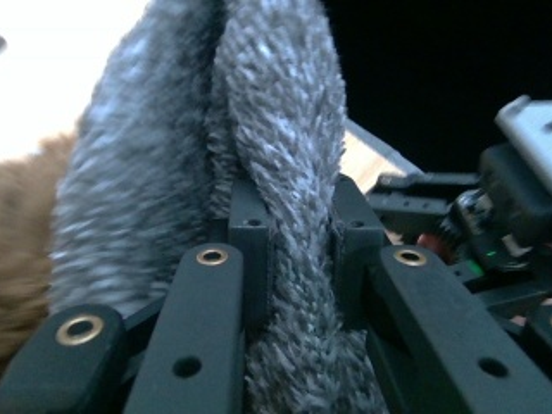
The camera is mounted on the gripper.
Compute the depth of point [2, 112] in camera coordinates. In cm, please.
It's 28.6 centimetres away.

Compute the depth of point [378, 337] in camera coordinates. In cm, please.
It's 7.8 centimetres away.

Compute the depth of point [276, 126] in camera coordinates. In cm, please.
It's 9.4 centimetres away.

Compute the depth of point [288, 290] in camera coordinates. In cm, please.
It's 8.7 centimetres away.

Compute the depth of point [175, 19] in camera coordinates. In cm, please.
It's 11.1 centimetres away.

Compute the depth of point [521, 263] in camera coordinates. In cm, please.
It's 16.9 centimetres away.

